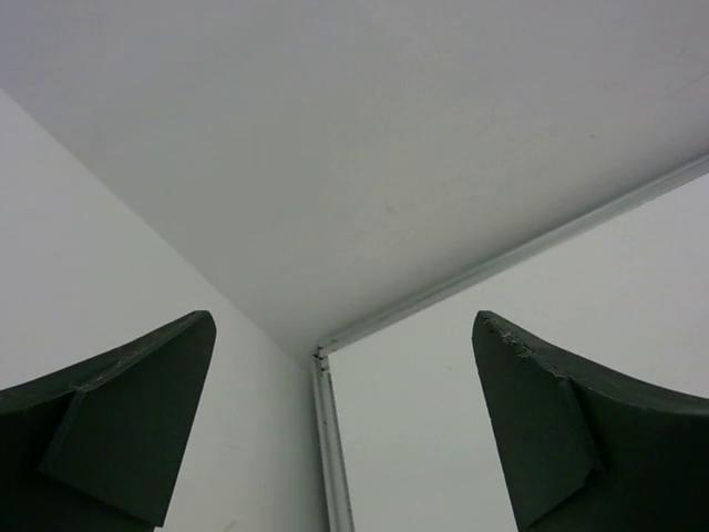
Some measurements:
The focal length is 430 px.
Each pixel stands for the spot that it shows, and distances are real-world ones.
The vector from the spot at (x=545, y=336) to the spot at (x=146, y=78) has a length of 28.3 in.
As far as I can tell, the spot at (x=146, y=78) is 23.3 in from the camera.
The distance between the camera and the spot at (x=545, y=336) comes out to 28.0 in.
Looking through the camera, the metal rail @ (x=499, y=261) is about 34.2 in away.
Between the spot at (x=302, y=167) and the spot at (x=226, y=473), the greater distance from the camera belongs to the spot at (x=302, y=167).
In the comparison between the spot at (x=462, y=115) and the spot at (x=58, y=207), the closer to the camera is the spot at (x=58, y=207).
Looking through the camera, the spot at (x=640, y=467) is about 2.4 in away.
